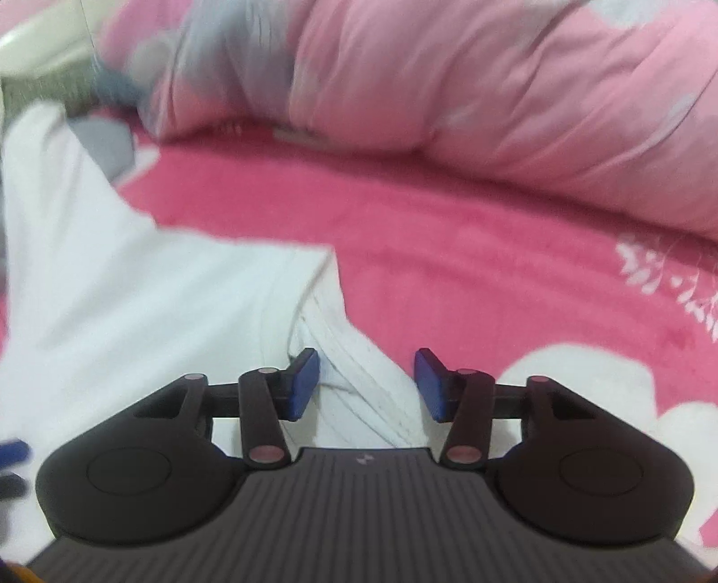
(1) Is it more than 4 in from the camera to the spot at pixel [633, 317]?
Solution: yes
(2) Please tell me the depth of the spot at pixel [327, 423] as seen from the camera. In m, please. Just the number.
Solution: 0.138
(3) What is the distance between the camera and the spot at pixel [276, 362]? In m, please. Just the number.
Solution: 0.157
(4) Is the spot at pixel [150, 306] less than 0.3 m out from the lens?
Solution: yes
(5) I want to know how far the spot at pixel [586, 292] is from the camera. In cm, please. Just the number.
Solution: 17.6
